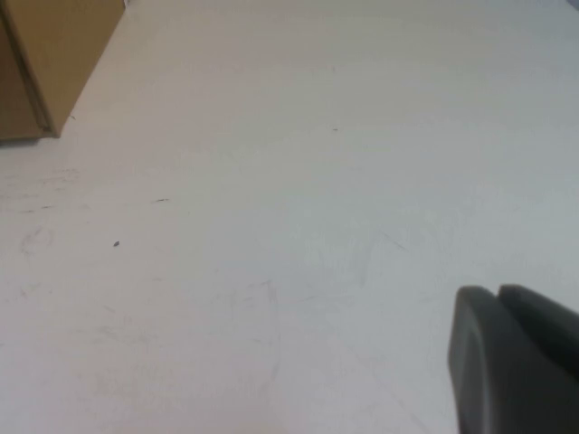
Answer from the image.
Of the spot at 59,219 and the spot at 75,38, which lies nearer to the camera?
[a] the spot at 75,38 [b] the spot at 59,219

b

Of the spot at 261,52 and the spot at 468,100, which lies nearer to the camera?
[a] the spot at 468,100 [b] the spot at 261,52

a

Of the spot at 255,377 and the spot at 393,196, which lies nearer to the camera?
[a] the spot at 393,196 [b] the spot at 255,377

b

